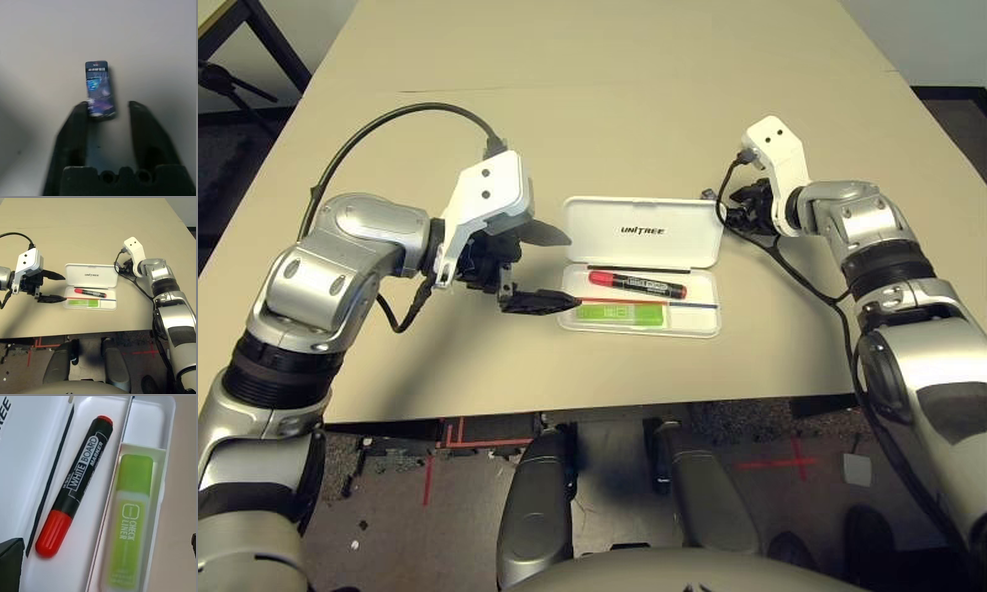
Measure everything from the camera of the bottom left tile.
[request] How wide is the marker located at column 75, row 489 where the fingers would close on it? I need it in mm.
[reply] 16 millimetres
